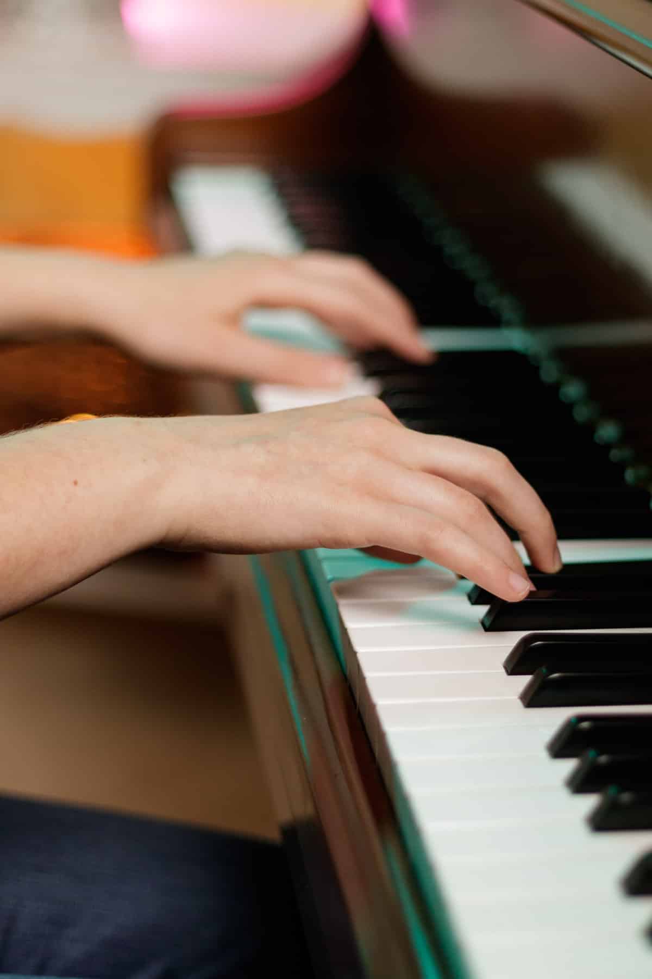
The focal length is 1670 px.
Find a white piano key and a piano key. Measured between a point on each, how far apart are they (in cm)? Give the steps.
White piano key: pixel (527, 877), depth ≈ 46.4 cm
Piano key: pixel (496, 807), depth ≈ 48.9 cm
Offset across the image ≈ 1.6 cm
Depth offset = 48.9 - 46.4 = 2.5 cm
Distance = √(offset across the image² + depth offset²) = √(1.6² + 2.5²) = 3.0 cm
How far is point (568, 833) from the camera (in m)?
0.480
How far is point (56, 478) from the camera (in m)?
0.548
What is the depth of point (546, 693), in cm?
53.2
